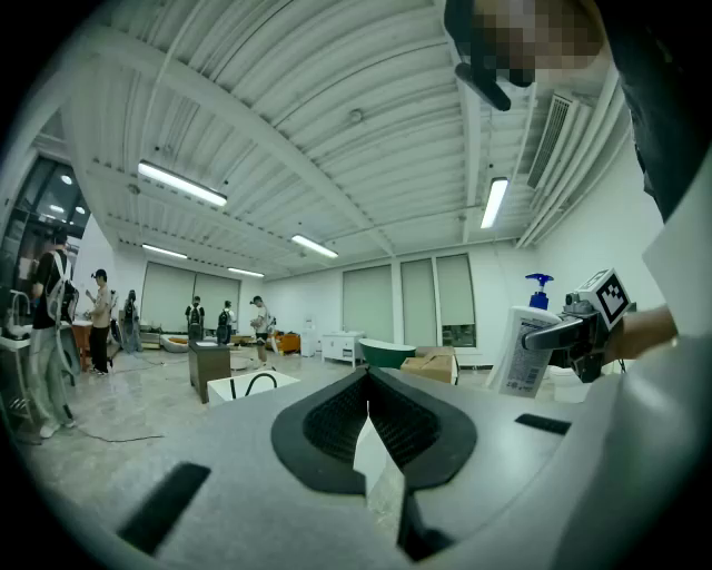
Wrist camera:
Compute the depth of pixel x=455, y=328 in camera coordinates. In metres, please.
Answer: 3.407 m
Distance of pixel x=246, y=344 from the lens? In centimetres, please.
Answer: 516.4 cm
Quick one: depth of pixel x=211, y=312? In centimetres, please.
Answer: 479.0 cm
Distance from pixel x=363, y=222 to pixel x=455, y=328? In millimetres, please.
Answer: 2994 mm
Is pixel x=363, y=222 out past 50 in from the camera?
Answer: yes
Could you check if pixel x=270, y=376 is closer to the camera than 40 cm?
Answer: no
